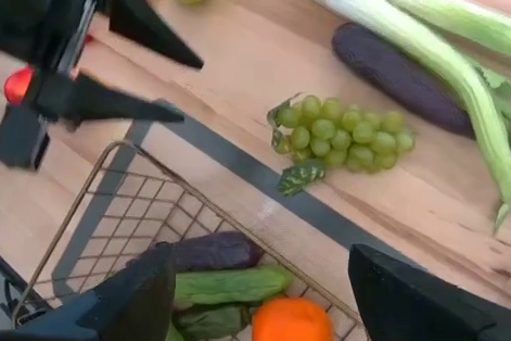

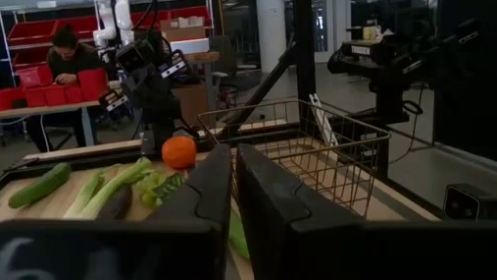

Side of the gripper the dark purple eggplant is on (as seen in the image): left
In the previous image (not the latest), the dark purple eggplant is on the right.
